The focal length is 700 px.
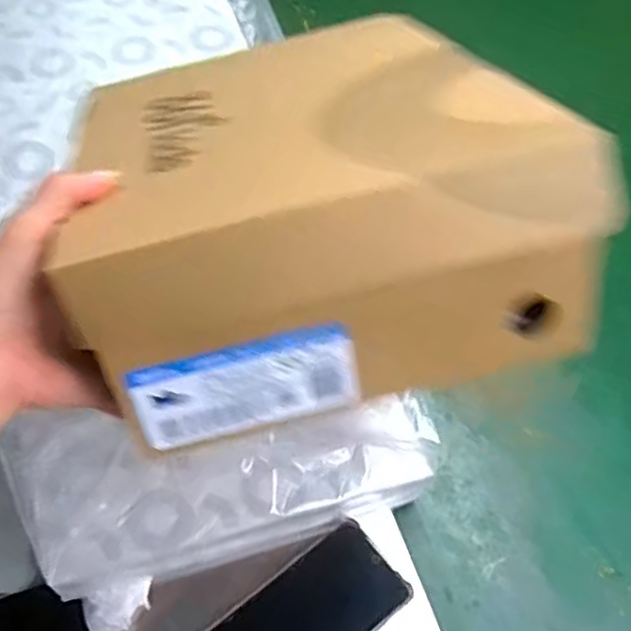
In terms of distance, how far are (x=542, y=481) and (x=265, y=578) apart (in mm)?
260

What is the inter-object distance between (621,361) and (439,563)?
268mm

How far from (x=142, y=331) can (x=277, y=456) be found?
0.791ft

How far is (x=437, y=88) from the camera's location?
385 millimetres

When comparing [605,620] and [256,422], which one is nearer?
[256,422]

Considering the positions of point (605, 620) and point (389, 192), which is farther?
point (605, 620)

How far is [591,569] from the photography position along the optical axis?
0.56 m

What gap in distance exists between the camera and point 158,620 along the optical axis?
49.7cm

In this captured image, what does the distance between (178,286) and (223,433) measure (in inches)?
3.60

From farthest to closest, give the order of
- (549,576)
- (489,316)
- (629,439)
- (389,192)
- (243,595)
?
1. (629,439)
2. (549,576)
3. (243,595)
4. (489,316)
5. (389,192)

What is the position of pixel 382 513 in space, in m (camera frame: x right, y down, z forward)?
(0.053, 0.158, 0.551)

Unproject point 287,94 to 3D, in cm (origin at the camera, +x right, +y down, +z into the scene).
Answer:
(-1.7, -12.9, 42.8)

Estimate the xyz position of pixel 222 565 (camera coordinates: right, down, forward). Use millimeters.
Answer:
(-70, 189, 511)

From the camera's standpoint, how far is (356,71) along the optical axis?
0.44 metres

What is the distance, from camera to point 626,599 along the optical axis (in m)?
0.55

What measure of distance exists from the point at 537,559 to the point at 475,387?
16.2 centimetres

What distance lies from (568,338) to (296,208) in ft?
0.52

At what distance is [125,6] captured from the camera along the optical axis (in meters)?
0.83

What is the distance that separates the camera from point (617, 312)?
704 mm

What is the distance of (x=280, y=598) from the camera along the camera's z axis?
50.1 cm

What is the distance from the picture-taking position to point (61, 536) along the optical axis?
1.583 ft

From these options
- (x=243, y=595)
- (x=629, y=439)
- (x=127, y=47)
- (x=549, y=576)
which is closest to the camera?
(x=243, y=595)

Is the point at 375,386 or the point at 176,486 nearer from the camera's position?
the point at 375,386
